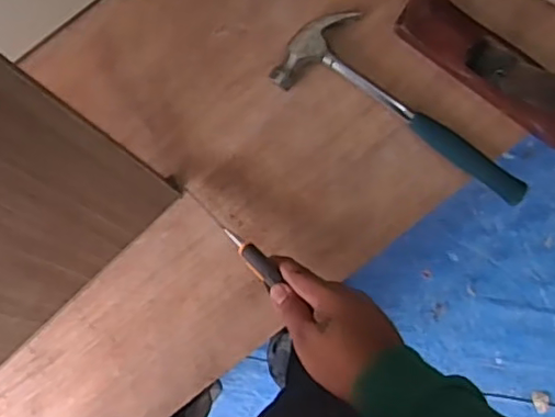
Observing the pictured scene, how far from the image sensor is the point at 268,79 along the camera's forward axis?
0.610m

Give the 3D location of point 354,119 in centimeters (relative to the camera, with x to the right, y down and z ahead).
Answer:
(7.4, -8.6, 61.9)

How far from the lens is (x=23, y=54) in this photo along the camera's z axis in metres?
0.595

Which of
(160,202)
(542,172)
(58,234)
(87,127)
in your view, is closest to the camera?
(87,127)

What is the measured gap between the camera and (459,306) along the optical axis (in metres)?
1.244

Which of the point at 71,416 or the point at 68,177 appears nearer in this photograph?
the point at 68,177

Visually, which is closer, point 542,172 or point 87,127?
point 87,127

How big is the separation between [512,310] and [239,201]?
81.7cm

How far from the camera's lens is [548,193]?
1.259 m

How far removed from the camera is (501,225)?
1.240m

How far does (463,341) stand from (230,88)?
845 millimetres

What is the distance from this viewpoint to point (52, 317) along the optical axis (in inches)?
24.39

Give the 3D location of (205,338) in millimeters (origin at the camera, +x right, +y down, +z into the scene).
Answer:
(-69, 124, 624)

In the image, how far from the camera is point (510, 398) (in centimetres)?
124.3

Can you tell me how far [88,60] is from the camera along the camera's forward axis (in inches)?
23.87

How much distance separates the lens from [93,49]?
0.605 meters

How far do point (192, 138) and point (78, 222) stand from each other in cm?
13.1

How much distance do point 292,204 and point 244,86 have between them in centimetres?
12.2

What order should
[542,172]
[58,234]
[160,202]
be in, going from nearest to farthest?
[58,234], [160,202], [542,172]

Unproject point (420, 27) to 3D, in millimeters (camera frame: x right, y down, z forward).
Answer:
(131, -165, 587)

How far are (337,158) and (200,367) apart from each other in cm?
24.0

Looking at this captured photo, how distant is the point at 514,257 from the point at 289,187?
76.7cm

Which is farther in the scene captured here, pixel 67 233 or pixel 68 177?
pixel 67 233
